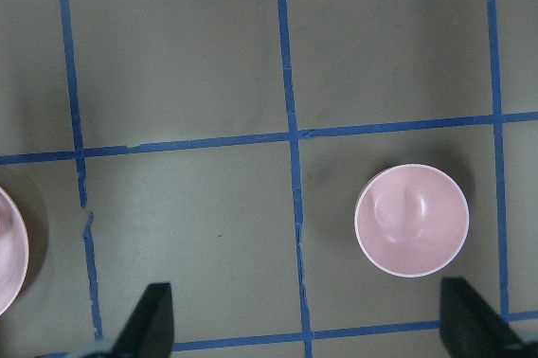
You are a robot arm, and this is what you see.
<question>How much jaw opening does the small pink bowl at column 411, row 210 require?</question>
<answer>About 4.6 inches.</answer>
